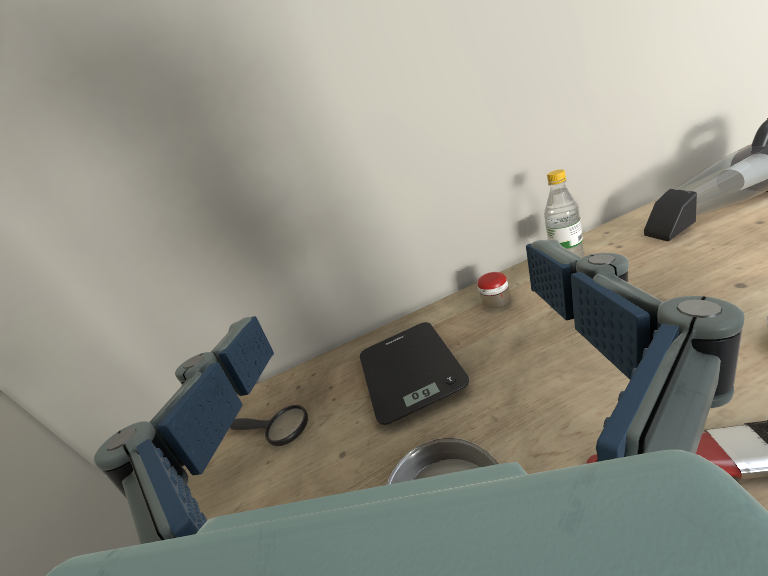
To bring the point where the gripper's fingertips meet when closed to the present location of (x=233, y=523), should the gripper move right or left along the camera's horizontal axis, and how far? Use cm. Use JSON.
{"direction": "left", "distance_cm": 2.7}

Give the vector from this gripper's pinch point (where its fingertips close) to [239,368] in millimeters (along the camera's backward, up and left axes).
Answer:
(21, -28, 68)

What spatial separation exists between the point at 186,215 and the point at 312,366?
1.348 ft

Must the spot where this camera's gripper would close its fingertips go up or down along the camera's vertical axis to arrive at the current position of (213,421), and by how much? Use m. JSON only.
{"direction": "down", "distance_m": 0.043}

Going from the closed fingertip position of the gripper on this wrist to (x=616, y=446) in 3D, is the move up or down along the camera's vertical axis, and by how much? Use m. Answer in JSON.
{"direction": "down", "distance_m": 0.021}

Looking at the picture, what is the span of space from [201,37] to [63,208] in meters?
0.384

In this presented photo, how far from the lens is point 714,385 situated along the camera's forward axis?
0.077 metres

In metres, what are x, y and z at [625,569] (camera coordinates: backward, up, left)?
(-0.031, -0.026, -0.022)

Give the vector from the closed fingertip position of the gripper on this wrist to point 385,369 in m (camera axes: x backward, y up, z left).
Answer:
(-0.477, -0.151, 0.000)

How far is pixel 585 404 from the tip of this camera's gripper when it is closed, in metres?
0.426

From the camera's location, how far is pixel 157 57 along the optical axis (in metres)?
0.541

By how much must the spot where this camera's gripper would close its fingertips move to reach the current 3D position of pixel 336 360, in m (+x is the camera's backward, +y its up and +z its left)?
(-0.595, -0.159, 0.112)

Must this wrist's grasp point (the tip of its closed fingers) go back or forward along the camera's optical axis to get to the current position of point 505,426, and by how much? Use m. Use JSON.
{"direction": "forward", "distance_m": 0.304}

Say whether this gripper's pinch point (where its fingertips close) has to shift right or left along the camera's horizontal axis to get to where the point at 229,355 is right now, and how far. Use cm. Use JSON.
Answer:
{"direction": "left", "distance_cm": 7.1}

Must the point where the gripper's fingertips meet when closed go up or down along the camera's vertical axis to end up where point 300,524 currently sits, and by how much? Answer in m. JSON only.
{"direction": "down", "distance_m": 0.024}

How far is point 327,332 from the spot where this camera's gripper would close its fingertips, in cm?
65.1

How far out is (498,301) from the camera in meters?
0.701

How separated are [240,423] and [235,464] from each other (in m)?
0.084

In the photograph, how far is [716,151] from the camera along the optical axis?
844 mm

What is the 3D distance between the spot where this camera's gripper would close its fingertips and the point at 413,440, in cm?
41.0
